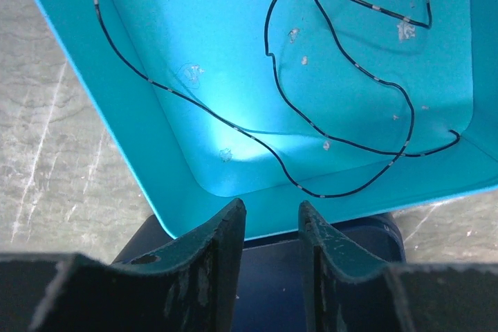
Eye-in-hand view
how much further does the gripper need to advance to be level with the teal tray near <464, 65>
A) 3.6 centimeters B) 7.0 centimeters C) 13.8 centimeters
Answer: B
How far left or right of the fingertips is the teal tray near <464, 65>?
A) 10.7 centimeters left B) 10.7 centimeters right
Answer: B
